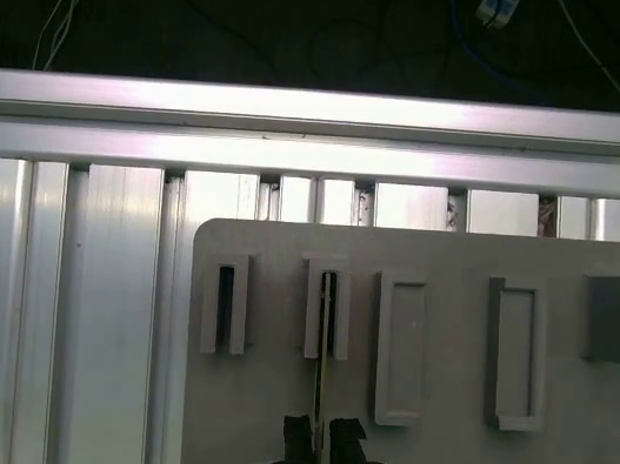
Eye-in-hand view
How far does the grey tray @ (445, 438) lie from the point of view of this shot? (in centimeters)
18.3
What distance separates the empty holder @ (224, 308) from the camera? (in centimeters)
16.8
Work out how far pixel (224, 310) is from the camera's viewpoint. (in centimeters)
16.8
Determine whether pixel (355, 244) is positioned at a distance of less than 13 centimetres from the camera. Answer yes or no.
No
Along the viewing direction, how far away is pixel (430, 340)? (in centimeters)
18.6
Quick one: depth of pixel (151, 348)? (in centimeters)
18.7
